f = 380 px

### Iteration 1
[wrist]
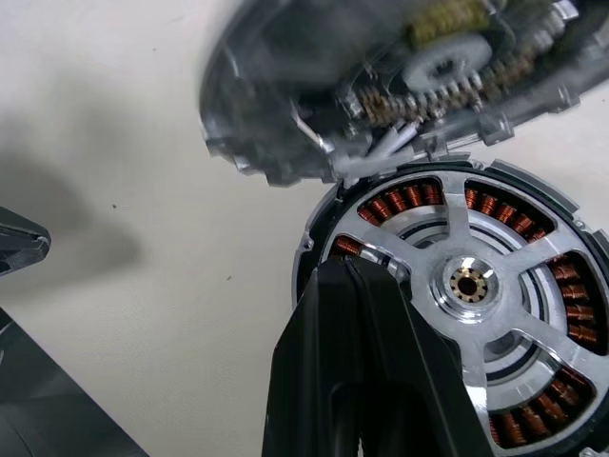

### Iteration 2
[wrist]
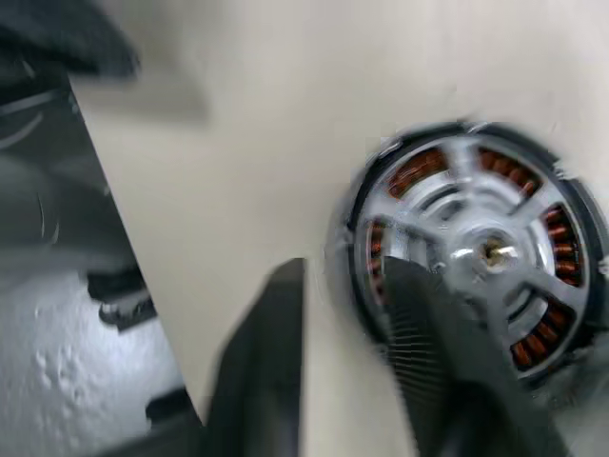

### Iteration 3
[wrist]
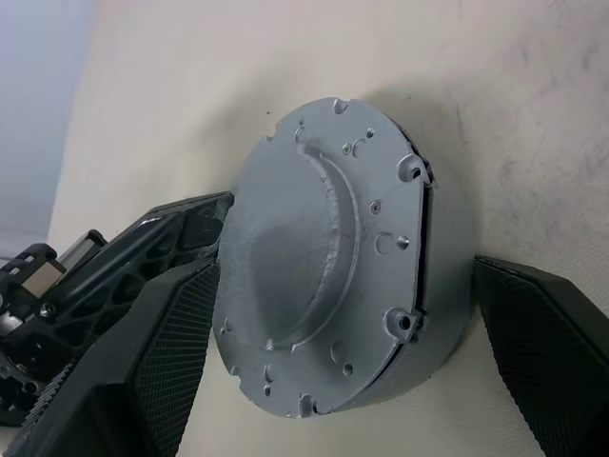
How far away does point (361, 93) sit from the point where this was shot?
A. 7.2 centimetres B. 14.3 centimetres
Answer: B
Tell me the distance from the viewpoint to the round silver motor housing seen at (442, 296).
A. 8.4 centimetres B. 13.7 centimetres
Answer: A
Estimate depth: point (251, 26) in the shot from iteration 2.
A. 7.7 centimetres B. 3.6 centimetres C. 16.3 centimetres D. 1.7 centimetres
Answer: C
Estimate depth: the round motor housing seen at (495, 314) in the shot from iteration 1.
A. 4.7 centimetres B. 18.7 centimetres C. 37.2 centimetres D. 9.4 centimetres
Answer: D
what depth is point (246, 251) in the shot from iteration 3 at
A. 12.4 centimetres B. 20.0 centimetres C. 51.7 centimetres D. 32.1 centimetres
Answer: A
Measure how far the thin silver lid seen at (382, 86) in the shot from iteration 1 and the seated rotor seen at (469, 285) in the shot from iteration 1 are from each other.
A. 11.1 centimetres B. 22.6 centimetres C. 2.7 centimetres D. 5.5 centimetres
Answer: D
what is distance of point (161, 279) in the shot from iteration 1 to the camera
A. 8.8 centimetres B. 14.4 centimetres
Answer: B
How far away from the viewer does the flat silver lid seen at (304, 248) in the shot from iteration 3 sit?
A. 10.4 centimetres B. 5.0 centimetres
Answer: A
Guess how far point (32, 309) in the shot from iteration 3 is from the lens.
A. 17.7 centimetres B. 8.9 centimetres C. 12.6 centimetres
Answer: C
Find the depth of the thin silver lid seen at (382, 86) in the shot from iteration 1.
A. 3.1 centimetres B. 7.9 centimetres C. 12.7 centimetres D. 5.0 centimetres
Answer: B
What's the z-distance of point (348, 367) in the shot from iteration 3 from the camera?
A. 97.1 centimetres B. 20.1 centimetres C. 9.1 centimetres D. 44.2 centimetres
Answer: C
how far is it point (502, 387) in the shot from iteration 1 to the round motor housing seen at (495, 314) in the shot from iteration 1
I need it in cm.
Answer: 1.8 centimetres
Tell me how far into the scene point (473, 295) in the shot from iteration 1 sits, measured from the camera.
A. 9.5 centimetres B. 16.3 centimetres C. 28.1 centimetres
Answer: A
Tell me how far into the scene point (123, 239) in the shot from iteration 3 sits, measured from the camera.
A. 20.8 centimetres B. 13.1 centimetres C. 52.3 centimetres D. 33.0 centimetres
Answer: B
